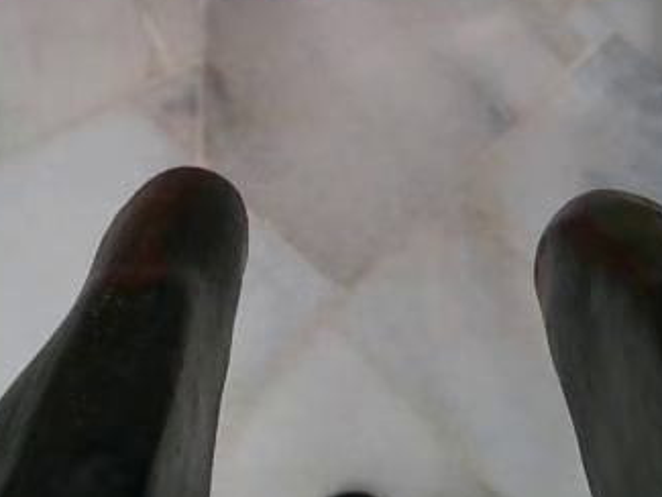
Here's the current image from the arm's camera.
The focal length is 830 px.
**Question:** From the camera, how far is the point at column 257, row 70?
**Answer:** 727 mm.

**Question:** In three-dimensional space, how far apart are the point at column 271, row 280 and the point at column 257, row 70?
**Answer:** 189 mm.

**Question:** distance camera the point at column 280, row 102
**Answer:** 720 mm.

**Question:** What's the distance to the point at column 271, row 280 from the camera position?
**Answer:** 687 mm.

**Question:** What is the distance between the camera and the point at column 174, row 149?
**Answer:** 715 mm.

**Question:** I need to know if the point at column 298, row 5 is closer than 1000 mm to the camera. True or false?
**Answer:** True.

